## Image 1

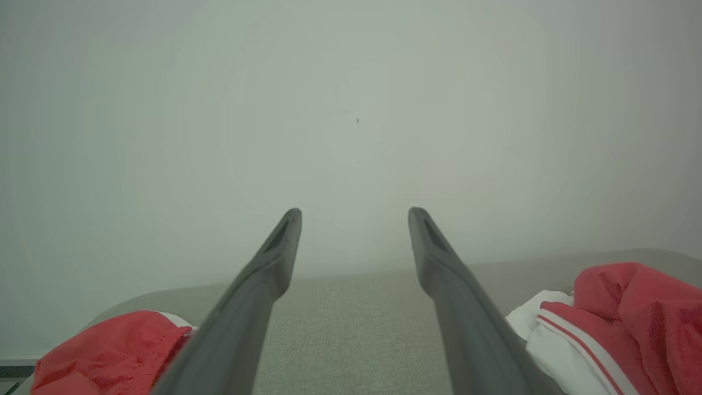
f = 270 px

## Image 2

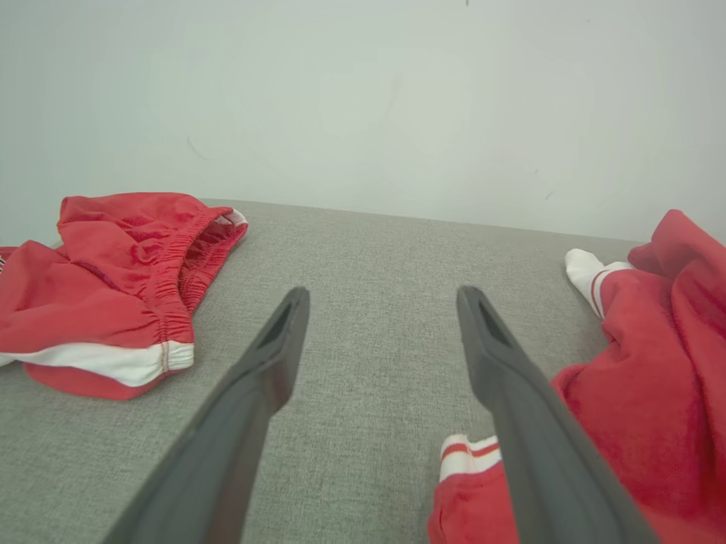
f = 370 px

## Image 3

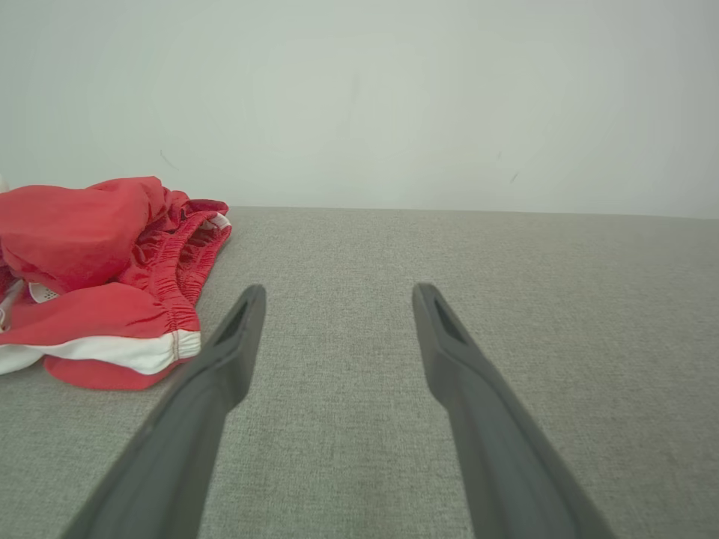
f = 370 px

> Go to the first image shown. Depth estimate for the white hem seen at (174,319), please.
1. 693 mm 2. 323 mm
2.
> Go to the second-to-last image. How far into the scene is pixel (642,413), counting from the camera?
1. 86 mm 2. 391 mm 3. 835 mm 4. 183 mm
4.
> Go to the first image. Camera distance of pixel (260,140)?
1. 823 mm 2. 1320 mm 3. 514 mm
3.
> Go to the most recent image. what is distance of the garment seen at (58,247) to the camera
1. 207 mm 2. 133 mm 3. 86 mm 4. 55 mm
1.
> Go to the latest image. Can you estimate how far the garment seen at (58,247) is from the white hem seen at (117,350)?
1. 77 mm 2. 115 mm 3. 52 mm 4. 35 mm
1.
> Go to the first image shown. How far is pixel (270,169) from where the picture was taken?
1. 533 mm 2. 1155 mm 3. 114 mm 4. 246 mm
1.
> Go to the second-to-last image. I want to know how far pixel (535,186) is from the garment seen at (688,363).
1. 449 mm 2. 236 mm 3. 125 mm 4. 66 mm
1.
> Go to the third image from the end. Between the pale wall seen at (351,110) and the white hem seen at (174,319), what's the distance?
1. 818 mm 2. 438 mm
2.
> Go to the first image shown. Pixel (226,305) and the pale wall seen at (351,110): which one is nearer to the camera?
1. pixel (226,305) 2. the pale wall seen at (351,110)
1.
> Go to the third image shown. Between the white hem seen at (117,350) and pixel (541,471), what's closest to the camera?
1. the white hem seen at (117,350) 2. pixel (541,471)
2.
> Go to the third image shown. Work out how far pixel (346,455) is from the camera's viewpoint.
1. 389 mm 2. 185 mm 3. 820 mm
2.
